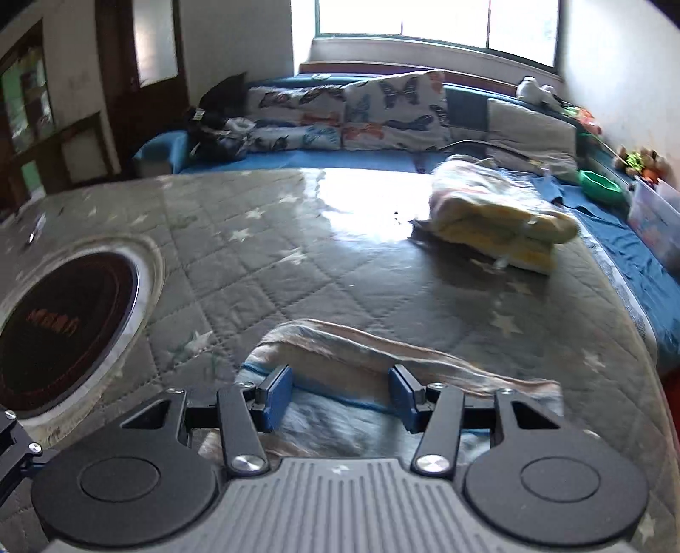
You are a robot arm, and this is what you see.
- If you measured straight from the surface at x=205, y=298 to the surface at x=186, y=79 with a ruler, what would you get?
A) 272 inches B) 51 inches C) 89 inches D) 155 inches
- C) 89 inches
- Work out whether the surface at x=490, y=140 or the surface at x=570, y=357 is the more distant one.
A) the surface at x=570, y=357 B) the surface at x=490, y=140
- B) the surface at x=490, y=140
- Depth to the surface at x=205, y=298, please.
A) 10 inches B) 7 inches
- A) 10 inches
- I want to know how far the surface at x=186, y=79 is from the camera.
A) 65 inches B) 133 inches C) 275 inches D) 567 inches
- A) 65 inches
- For this image, determine the depth of the surface at x=144, y=103.
A) 52 inches B) 75 inches C) 109 inches D) 159 inches
- B) 75 inches
- How far is the surface at x=490, y=140 located from the surface at x=379, y=214?
A) 293 inches B) 138 inches C) 65 inches D) 30 inches
- C) 65 inches
- Which is nearest the camera out of the surface at x=379, y=214 and the surface at x=553, y=373?
A) the surface at x=379, y=214 B) the surface at x=553, y=373
- B) the surface at x=553, y=373
- distance from the surface at x=553, y=373 to the surface at x=144, y=103?
A) 117 inches B) 201 inches C) 68 inches
- A) 117 inches
